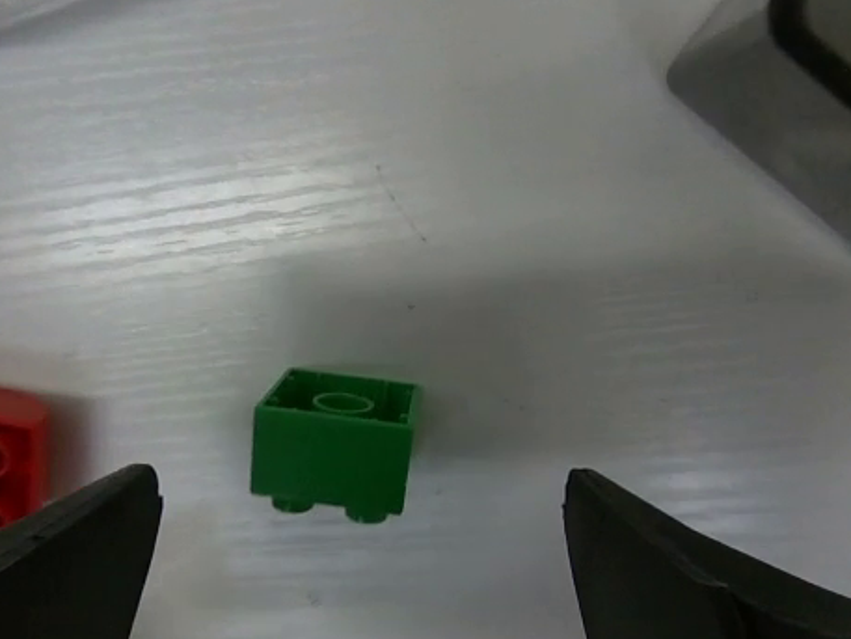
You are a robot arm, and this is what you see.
Left/right offset of the green brick located at [336, 435] with respect to the end effector (centimetres)?
Answer:
That's 0.4cm left.
